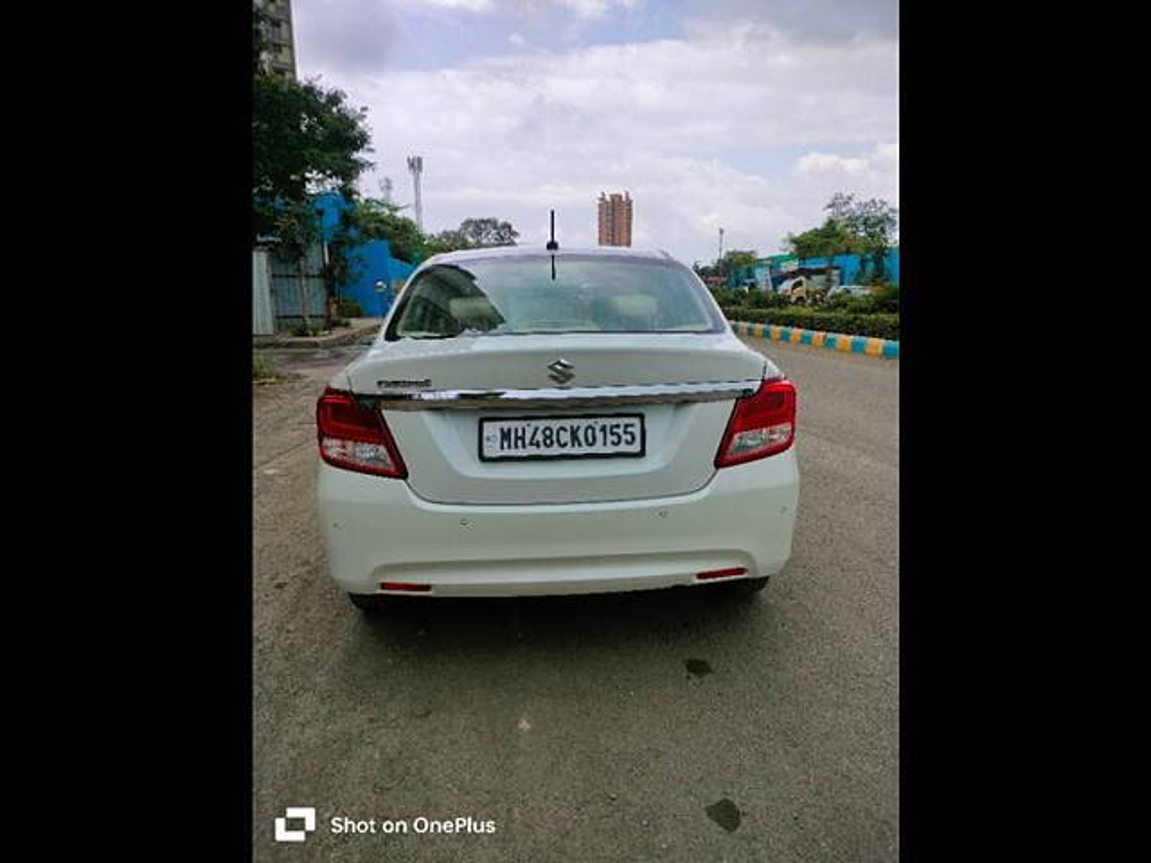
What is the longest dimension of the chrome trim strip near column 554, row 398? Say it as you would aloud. one hundred thirty-one centimetres
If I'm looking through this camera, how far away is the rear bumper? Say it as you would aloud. two hundred thirty-seven centimetres
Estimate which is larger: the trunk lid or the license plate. the trunk lid
